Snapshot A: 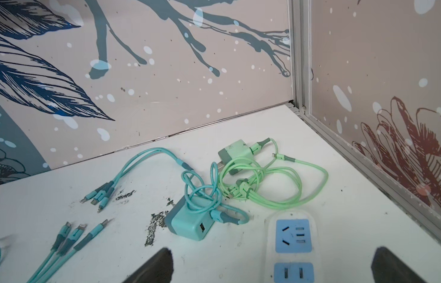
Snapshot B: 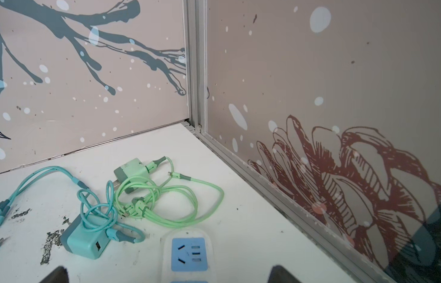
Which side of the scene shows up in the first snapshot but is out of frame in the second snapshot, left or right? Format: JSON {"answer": "left"}
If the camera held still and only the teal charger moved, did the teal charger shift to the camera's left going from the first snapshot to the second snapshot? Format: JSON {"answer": "yes"}
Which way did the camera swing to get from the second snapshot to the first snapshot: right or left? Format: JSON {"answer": "left"}
